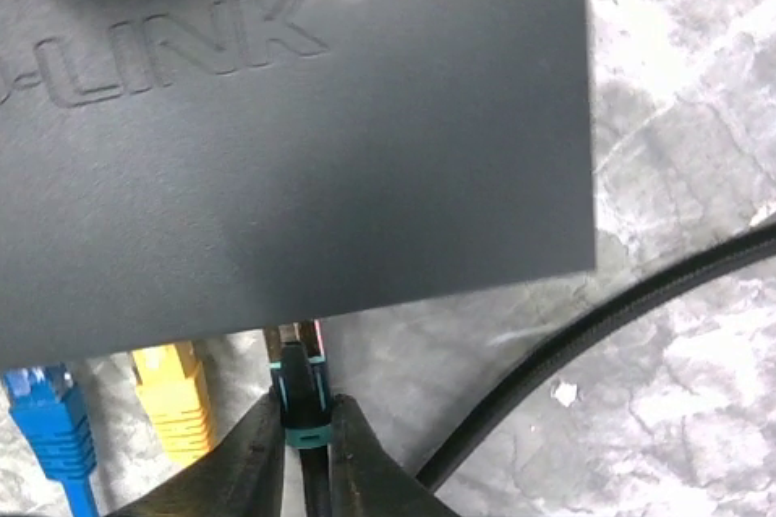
### If the picture were rotated 270 degrees clockwise, would the yellow plug @ x=174, y=402 appear above or below the blue plug @ x=47, y=405?
above

### If this image had been mistakenly mirrored left-to-right, on which side of the yellow plug @ x=174, y=402 would the blue plug @ x=47, y=405 appear, right or left?
right

